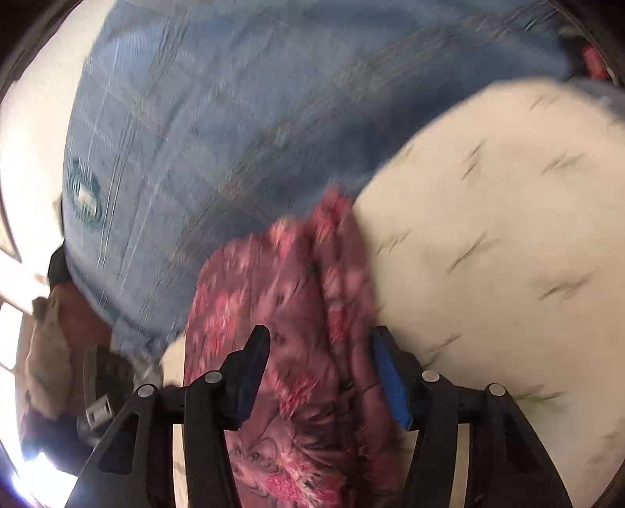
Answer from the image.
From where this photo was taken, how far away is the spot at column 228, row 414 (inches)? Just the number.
2.5

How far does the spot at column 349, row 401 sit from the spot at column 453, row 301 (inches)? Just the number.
2.5

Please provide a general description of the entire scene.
The photo shows a close view of several fabrics, with two dark gripper fingers extending in from the lower edge. A crumpled reddish floral cloth lies between the fingers on a cream fabric with a sparse, dark plant-like pattern, and a blue denim-like fabric lies beyond it. The left side of the view is brightly lit and contains blurred background objects.

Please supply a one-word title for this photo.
Fabrics

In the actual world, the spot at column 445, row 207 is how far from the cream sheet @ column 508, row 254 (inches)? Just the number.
1.5

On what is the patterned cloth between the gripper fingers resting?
On the cream fabric

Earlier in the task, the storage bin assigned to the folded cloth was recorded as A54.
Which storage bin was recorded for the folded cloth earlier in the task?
The storage bin recorded for the folded cloth was A54.

